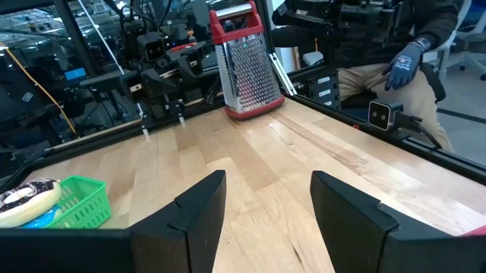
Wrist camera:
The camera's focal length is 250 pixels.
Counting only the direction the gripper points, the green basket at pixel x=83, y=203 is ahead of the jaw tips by 194 mm.
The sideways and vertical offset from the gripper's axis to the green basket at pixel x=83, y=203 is 238 mm to the left and 148 mm down.
